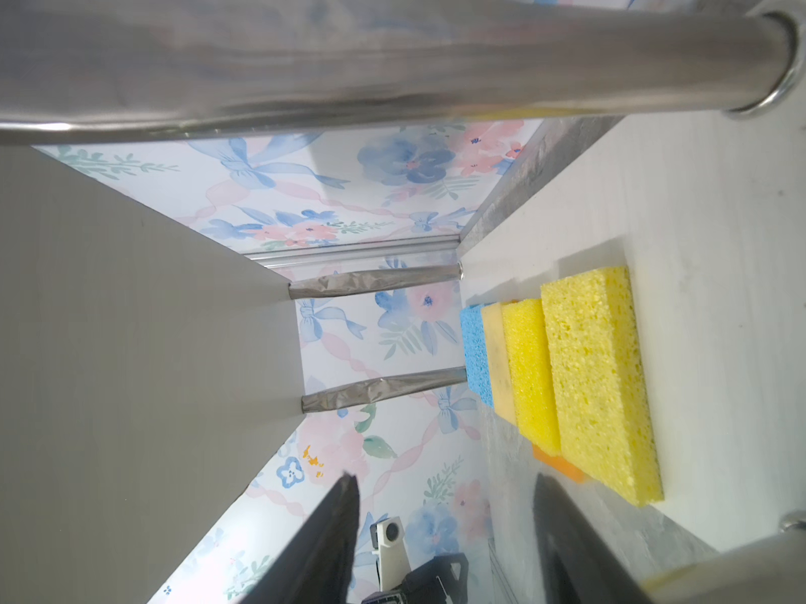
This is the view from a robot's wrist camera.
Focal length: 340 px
[INFO] sideways offset of the tan-yellow sponge located at (587,303) from fingertips: right: 0.091 metres
[INFO] side shift to align with the yellow rectangular sponge located at (503,399): right: 0.065 metres
